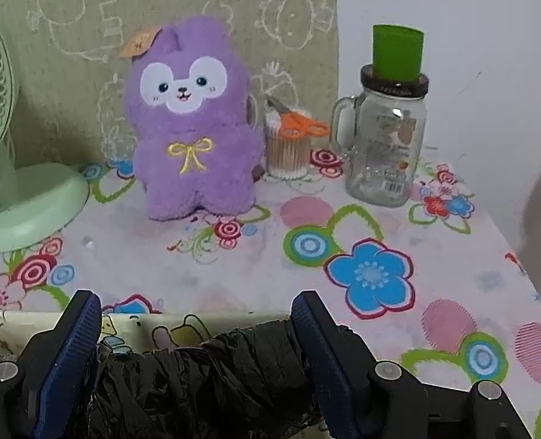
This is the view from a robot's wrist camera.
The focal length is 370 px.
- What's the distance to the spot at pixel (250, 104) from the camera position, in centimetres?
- about 38.6 cm
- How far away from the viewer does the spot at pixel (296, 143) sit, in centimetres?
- about 41.6 cm
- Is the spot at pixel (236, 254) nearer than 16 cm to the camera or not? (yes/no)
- no
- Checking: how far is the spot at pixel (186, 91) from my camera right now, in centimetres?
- about 34.7 cm
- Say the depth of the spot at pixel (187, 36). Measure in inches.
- about 14.4 in
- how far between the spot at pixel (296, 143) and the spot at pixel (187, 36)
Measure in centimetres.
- about 17.3 cm
